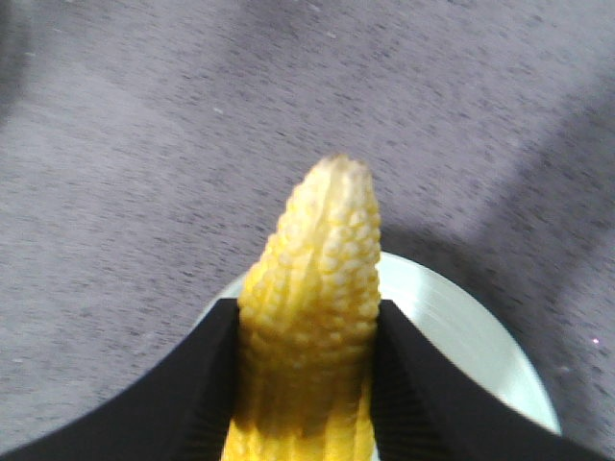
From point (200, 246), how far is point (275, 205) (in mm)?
56

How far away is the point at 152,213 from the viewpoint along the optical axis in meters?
0.316

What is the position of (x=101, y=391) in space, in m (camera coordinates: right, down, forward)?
(-0.134, 0.114, 0.310)

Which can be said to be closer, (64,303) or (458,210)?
(458,210)

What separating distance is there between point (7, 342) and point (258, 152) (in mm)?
233

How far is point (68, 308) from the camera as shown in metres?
0.329

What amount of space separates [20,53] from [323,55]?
26.0 cm

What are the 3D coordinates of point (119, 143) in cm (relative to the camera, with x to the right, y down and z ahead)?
(-13.2, -5.0, 33.4)

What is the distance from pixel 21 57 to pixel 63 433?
1.327 feet

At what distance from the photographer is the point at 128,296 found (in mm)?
313

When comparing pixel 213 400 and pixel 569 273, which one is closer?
pixel 213 400

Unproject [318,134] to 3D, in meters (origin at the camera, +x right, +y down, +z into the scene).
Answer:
(0.006, -0.048, 0.282)

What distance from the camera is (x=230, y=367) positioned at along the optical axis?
4.08 inches

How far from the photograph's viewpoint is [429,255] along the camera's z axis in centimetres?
24.6

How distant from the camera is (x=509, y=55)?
251 mm

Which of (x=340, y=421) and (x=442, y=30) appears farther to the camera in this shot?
(x=442, y=30)

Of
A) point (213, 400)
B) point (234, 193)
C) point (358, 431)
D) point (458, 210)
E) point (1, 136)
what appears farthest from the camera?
point (1, 136)

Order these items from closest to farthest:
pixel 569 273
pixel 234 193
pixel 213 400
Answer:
pixel 213 400, pixel 569 273, pixel 234 193

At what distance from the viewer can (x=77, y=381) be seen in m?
0.318

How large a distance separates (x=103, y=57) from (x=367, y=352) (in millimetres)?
328

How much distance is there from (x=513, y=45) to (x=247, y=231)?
17.9 cm

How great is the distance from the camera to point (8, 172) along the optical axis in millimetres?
369

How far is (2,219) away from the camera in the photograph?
36.4 cm
